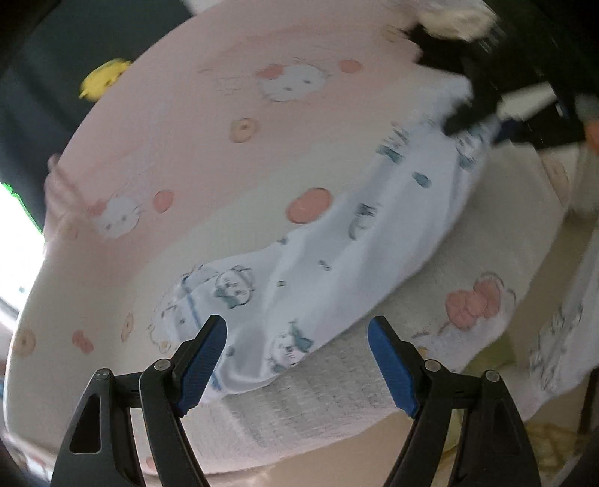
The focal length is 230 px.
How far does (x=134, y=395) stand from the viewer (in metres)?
0.054

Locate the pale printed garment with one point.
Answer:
(337,262)

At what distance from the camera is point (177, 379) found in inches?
2.46

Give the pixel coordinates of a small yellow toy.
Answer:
(102,76)

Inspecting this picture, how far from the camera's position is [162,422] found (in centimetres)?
4.1
